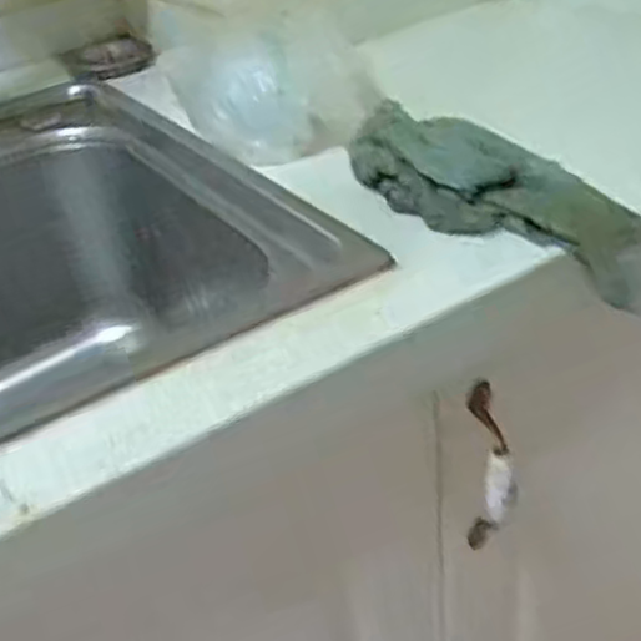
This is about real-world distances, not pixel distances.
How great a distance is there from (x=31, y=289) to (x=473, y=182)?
42.2cm

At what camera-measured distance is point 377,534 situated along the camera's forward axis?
26.13 inches

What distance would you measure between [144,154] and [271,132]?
0.116 metres

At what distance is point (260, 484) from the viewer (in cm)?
63.6

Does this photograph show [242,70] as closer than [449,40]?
Yes

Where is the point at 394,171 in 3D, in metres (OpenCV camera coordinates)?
(0.044, -0.088, 0.545)

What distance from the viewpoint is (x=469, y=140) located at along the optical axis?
53.4 centimetres

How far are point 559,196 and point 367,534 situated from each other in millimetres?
284

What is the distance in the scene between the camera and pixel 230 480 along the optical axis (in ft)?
2.051

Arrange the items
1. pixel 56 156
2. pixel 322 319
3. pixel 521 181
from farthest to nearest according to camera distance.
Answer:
1. pixel 56 156
2. pixel 521 181
3. pixel 322 319

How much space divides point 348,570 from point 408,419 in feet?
0.374

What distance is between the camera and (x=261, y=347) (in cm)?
45.7

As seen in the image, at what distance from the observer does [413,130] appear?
1.779 feet

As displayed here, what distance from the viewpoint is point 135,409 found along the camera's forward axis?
43.0 cm

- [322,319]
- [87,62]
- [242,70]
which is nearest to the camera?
[322,319]

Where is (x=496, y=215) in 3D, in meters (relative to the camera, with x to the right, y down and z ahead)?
(0.100, -0.060, 0.522)

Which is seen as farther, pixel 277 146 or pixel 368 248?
pixel 277 146

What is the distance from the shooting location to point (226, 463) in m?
0.623

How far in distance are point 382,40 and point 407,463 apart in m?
0.434

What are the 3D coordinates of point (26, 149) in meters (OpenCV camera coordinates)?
(-0.230, -0.134, 0.715)

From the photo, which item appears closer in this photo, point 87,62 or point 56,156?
point 56,156

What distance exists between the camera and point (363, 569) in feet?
2.173

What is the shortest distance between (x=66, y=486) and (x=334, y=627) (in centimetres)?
32.3
